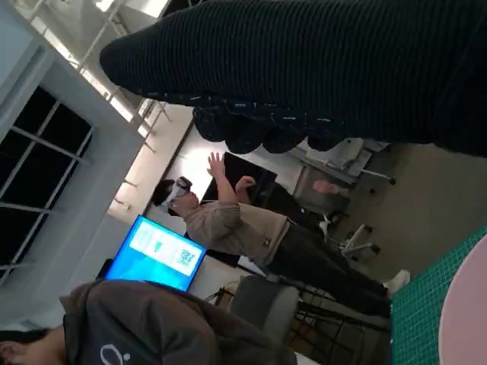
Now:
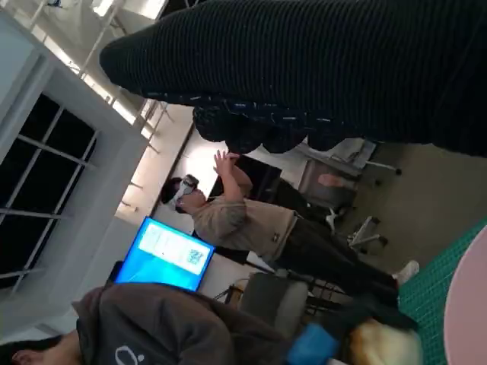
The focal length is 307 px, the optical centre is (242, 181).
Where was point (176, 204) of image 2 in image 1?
[168, 207]
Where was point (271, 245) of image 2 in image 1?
[263, 250]
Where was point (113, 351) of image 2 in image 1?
[99, 349]
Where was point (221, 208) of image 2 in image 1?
[214, 210]
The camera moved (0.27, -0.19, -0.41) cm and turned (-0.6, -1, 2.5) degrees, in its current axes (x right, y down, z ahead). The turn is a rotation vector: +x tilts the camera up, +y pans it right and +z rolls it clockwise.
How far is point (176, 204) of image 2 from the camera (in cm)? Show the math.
In image 1: (168, 207)
Lens distortion: small
With the camera's turn undone = (168, 207) rotated by (0.6, 1, -2.5) degrees = (175, 207)
Shift in y = 207 − 204 = 3 px, too small to triangulate
Depth ≈ 158.4 cm
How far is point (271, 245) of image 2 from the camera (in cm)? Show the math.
In image 1: (263, 250)
Lens distortion: small
With the camera's turn undone = (263, 250) rotated by (0.6, 1, -2.5) degrees = (271, 246)
Shift in y = 246 − 245 = 1 px, too small to triangulate
Depth ≈ 146.1 cm
